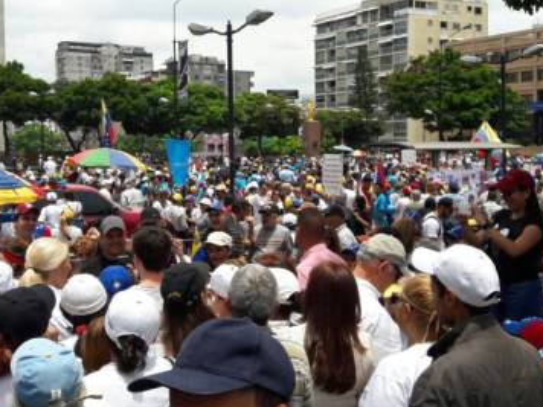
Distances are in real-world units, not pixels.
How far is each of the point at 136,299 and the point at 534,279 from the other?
3.56m

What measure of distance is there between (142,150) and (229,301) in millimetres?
63733

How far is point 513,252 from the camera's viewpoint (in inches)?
229

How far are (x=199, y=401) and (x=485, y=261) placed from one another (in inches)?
59.4

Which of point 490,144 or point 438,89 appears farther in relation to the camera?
point 438,89

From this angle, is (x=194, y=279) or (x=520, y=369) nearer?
(x=520, y=369)

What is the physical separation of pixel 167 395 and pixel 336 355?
0.82 m

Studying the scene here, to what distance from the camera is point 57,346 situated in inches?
118

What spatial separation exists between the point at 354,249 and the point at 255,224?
4873mm

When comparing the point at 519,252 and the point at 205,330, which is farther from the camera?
the point at 519,252

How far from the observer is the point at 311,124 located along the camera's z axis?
60205 mm

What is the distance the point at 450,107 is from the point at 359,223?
50.0 metres

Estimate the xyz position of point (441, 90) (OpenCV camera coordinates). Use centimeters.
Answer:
(1343, -891, 6286)

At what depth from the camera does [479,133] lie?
24.6 m

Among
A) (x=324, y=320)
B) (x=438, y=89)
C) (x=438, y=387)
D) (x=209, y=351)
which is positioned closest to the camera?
(x=209, y=351)

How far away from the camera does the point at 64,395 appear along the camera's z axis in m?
2.87

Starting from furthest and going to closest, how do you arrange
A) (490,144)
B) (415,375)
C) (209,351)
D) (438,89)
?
(438,89) → (490,144) → (415,375) → (209,351)

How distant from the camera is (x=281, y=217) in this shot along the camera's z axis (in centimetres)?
1249

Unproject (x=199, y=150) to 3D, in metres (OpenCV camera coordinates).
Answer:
(-6.82, -5.03, 75.39)

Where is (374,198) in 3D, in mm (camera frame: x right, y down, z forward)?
(2363, -107, 18372)

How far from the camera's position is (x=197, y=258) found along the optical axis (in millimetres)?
8338

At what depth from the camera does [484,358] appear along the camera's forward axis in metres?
2.76

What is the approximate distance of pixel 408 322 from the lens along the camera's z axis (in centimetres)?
407
